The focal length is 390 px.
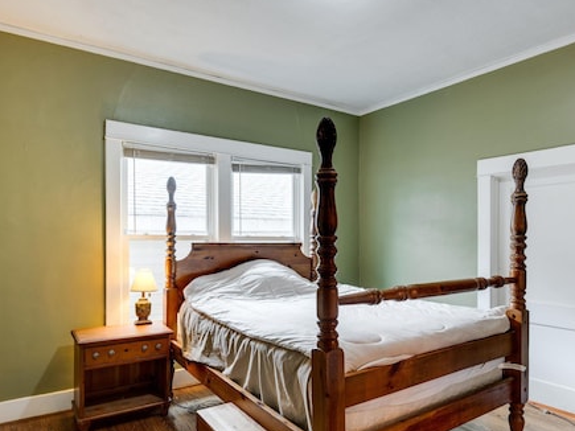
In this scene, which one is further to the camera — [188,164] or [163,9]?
[188,164]

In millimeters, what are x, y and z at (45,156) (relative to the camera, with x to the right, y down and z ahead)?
(-1773, -426, 2843)

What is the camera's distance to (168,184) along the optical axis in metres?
3.24

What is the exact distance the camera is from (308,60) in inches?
132

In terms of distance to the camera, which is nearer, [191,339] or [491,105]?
[191,339]

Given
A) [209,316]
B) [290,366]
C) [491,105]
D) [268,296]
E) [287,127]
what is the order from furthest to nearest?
[287,127], [491,105], [268,296], [209,316], [290,366]

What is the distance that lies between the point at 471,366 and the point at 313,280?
6.32 ft

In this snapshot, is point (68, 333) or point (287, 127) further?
point (287, 127)

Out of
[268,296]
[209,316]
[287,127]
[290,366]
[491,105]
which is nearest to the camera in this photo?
[290,366]

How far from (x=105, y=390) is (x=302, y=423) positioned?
196cm

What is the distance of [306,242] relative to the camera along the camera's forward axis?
4.10 metres

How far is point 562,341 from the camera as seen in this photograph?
3083mm

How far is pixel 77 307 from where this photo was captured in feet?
9.49

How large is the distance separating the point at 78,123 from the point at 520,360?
3367 mm

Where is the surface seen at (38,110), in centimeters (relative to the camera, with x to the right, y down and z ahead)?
(-181, -76, 284)

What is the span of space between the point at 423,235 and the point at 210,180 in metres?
2.14

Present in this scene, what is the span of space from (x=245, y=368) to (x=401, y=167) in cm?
292

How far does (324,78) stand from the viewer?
147 inches

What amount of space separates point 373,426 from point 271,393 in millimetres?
463

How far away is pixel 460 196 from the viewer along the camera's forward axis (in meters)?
3.67

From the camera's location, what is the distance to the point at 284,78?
3.73m

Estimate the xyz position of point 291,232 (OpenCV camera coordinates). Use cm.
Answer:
(3, 18, 410)

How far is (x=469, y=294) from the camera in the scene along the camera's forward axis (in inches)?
139
